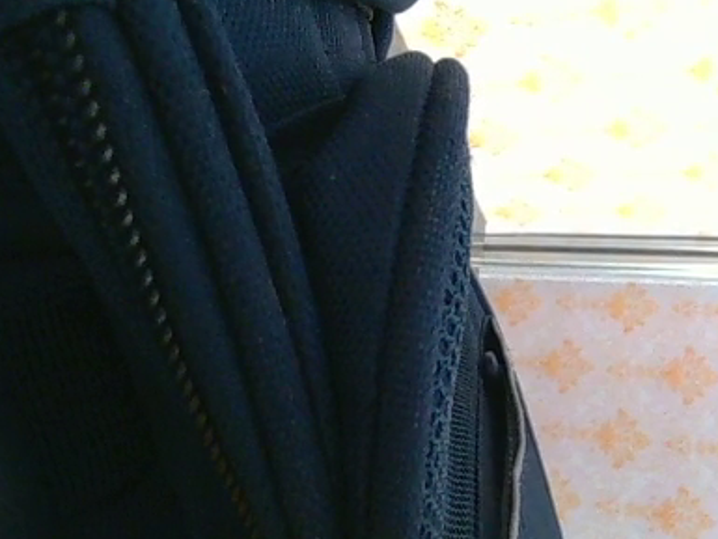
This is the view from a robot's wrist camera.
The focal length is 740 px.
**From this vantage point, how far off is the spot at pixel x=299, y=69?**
Somewhere near 4.4 inches.

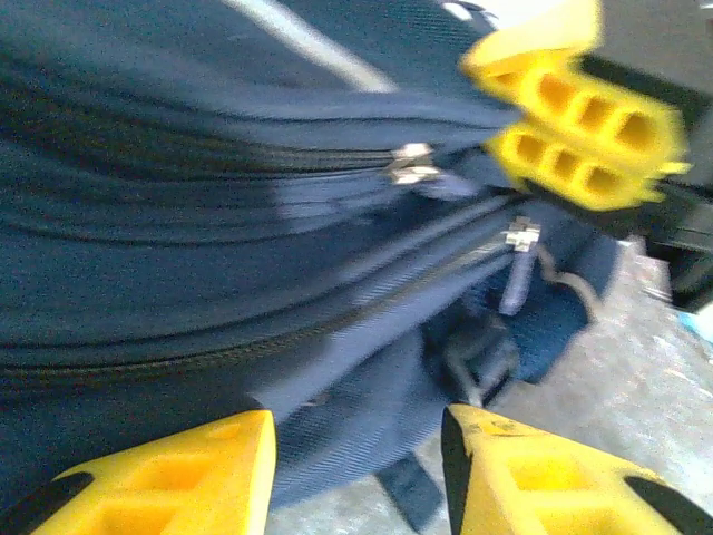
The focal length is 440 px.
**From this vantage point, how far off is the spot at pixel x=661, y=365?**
Somewhere near 15.1 inches.

